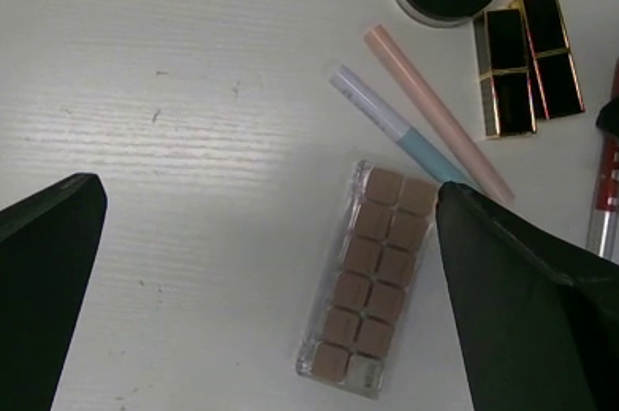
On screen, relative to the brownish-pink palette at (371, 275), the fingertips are higher.
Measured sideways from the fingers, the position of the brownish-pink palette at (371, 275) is 5.1 centimeters to the right.
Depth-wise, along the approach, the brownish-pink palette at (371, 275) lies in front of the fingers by 7.7 centimeters.
